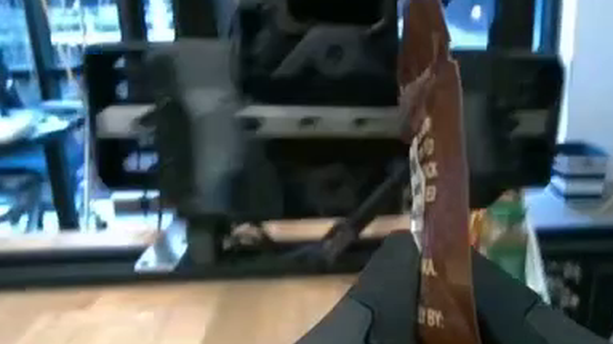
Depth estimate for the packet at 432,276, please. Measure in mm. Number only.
76
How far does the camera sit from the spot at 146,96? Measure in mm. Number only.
189
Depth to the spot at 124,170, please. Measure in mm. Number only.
202
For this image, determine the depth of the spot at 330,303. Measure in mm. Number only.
577
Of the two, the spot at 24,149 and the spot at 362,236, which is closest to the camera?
spot at 362,236
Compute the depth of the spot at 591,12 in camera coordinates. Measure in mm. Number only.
2982
